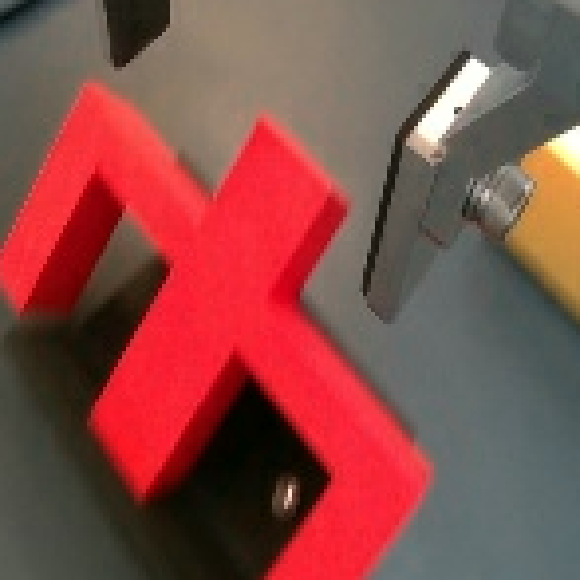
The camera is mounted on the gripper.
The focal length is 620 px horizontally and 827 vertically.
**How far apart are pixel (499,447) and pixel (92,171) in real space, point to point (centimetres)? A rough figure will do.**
about 19cm

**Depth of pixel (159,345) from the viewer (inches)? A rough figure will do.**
about 8in

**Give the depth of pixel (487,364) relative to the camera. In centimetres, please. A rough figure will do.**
about 28cm

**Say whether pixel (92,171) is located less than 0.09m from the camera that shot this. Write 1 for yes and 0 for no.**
0

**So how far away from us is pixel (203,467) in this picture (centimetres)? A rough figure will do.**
about 24cm

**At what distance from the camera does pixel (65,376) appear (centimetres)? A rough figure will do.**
about 22cm

